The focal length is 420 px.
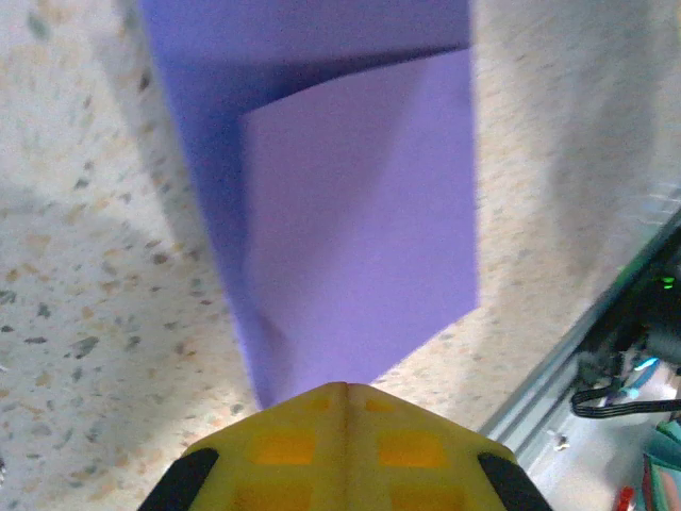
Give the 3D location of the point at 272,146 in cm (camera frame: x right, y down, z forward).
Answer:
(-1.5, -2.4, 9.0)

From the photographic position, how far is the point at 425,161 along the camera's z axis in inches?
4.83

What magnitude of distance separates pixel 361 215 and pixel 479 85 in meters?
0.06

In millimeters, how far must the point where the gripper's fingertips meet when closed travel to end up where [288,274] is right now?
34

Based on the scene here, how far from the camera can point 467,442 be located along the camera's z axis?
6.5cm

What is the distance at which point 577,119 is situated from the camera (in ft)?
0.59

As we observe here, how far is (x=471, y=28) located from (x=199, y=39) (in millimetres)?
84

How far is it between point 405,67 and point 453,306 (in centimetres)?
8.6

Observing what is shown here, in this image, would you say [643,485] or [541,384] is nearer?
[541,384]

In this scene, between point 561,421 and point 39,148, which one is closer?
point 39,148

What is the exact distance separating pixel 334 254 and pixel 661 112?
0.26 meters

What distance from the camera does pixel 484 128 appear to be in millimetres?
138

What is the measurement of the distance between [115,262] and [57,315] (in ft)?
0.04

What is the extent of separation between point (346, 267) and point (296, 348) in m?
0.03

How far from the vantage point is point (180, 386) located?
90 mm

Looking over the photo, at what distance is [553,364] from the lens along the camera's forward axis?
0.24 metres

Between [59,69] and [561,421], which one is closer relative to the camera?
[59,69]

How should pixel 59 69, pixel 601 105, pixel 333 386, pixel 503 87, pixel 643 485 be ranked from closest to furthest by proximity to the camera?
pixel 59 69 < pixel 333 386 < pixel 503 87 < pixel 601 105 < pixel 643 485

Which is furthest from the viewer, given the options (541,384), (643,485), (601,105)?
(643,485)

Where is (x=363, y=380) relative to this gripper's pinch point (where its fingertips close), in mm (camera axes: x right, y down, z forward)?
(6, 6, 38)

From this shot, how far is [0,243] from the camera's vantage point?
6.4cm

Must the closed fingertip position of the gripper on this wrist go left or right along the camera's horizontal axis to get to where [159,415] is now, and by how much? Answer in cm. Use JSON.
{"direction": "left", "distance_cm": 4.0}

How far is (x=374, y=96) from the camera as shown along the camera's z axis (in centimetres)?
10.4

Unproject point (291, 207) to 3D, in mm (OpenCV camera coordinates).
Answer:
(-12, -11, 97)

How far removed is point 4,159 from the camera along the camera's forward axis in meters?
0.06

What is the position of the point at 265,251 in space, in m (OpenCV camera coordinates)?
(-0.017, -0.001, 0.096)

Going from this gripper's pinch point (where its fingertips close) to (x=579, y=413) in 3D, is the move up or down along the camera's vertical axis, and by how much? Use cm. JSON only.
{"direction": "down", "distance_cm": 7.2}
